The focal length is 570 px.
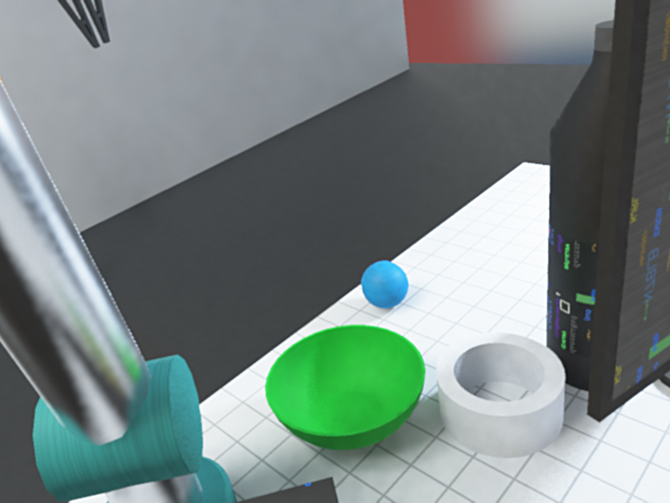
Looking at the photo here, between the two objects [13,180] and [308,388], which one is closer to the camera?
[13,180]

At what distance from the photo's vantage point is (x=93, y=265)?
32.2 cm

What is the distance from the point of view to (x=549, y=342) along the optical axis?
0.546m

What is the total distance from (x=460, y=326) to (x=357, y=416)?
170 millimetres

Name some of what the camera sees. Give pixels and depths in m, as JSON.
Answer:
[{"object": "ball", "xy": [385, 284], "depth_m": 0.657}, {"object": "bowl", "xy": [346, 385], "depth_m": 0.578}]

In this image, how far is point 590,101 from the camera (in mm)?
423

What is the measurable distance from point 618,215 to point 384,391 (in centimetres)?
34.7

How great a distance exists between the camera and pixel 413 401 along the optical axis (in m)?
0.479

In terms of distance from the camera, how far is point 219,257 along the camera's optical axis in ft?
8.969

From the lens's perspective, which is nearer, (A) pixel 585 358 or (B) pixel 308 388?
(A) pixel 585 358

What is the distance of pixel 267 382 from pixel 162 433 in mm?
169

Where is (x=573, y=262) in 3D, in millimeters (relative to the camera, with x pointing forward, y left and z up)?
(476, -196, -9)

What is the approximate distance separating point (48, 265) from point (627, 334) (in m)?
0.301

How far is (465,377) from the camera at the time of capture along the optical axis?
0.545m

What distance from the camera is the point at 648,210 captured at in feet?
0.889

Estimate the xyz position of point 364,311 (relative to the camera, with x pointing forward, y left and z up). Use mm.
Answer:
(693, -35, -73)

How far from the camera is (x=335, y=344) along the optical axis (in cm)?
58.8
